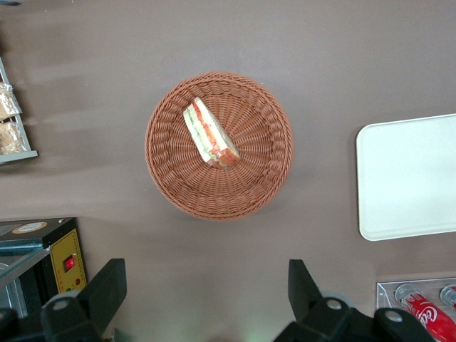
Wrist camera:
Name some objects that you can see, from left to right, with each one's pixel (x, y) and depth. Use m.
- plastic-wrapped bread: [11, 141]; 0.577 m
- plastic-wrapped bread: [213, 144]; 0.479 m
- brown wicker basket: [254, 119]; 0.575 m
- white rectangular tray: [407, 169]; 0.604 m
- red coca-cola bottle: [440, 325]; 0.571 m

